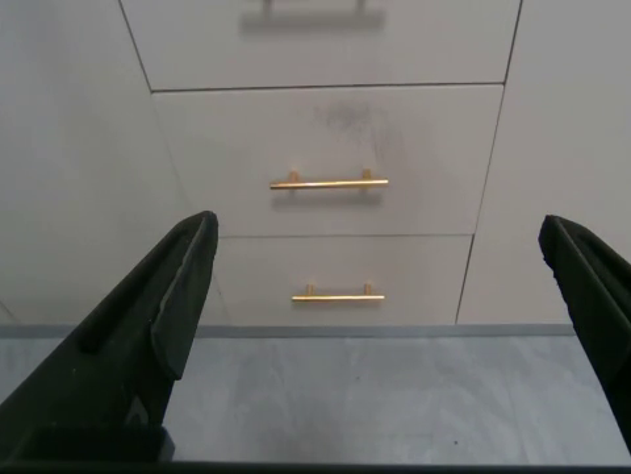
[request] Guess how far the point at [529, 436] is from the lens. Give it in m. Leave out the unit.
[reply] 0.706
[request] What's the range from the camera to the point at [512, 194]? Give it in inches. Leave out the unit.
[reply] 23.0
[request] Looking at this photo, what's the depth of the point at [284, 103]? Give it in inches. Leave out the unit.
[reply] 20.2
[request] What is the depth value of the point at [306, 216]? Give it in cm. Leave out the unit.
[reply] 63.0
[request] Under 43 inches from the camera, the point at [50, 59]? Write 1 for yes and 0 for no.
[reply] 1
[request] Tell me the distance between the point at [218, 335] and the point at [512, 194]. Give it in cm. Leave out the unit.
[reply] 61.6
